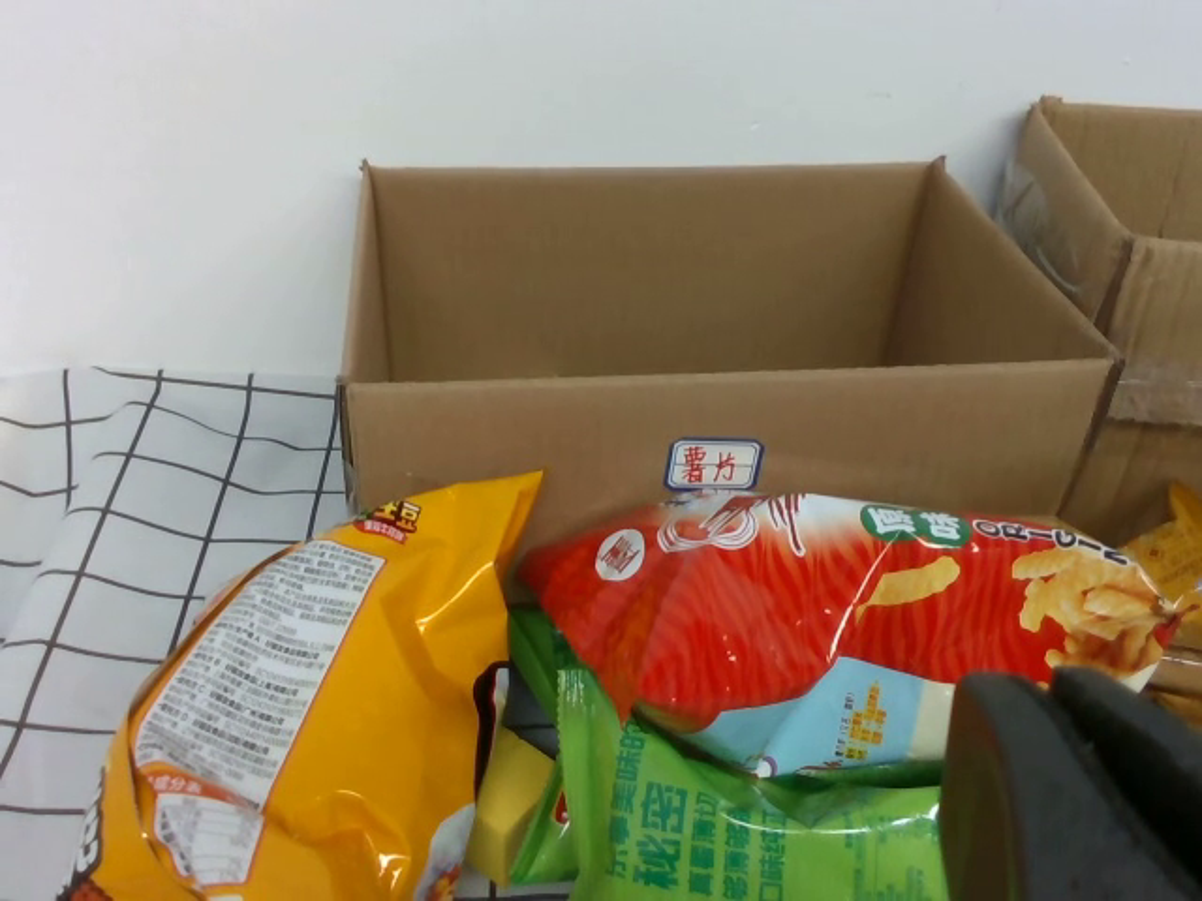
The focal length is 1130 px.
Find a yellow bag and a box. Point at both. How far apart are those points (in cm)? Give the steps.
Yellow bag: at (303, 751), depth ≈ 35.1 cm
Box: at (631, 333), depth ≈ 65.2 cm
Offset in the image plane ≈ 19.9 cm
Depth offset = 65.2 − 35.1 = 30.1 cm
Straight-line distance = √(offset in the image plane² + depth offset²) = √(19.9² + 30.1²) = 36.1 cm
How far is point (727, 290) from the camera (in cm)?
64.2
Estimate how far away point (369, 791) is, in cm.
35.1
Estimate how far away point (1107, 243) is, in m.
0.494
